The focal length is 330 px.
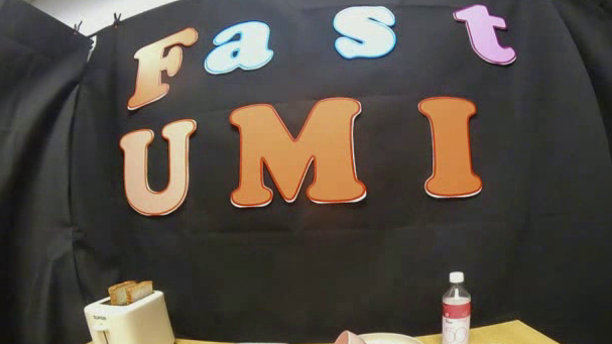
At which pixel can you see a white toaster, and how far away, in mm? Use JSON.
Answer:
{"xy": [130, 330], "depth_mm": 515}

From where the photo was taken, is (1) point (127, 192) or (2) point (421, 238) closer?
(2) point (421, 238)

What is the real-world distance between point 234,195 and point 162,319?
1.322 feet

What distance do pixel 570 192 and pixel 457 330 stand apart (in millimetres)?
588

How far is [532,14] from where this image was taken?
835 mm

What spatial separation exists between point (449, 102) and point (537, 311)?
72.5 centimetres

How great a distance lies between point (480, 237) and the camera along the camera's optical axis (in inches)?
29.45

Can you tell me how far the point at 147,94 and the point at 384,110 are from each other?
2.403 ft

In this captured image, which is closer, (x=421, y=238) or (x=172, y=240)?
(x=421, y=238)

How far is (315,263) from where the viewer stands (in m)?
0.79

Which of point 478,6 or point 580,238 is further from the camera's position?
point 478,6

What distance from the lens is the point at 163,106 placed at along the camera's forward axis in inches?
37.02

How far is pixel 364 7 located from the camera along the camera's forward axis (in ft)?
3.00

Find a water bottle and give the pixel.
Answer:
[455, 313]

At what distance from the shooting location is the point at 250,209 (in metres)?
0.84

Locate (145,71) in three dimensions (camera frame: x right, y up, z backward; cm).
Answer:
(-54.5, 40.8, -98.1)

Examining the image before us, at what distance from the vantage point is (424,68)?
85.1cm

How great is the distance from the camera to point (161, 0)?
3.449 feet

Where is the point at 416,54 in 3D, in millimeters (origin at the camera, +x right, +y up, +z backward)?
(304, 398, -861)
